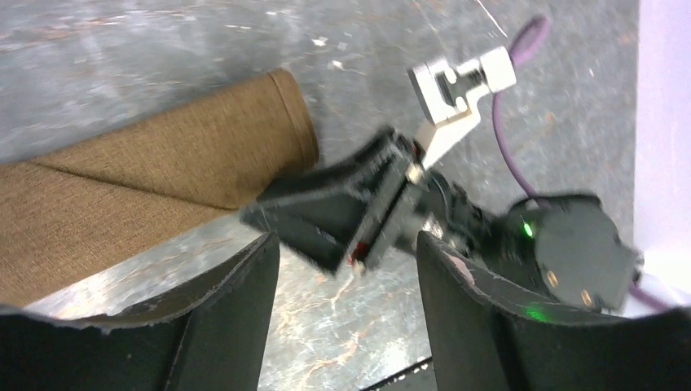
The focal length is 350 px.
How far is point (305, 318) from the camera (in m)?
0.331
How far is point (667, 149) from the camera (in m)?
0.606
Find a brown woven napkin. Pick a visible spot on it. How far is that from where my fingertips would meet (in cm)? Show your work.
Where the fingertips would meet: pixel (346, 240), depth: about 14.9 cm
Brown woven napkin: pixel (104, 197), depth: about 22.4 cm
Ahead = object depth - fingertip depth = 22.4 - 14.9 = 7.5 cm
Right of the fingertips: about -15.6 cm
Down from the fingertips: about -1.8 cm
Distance = sqrt(ahead^2 + right^2 + down^2) = sqrt(7.5^2 + (-15.6)^2 + (-1.8)^2) = 17.4 cm
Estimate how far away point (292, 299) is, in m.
0.323
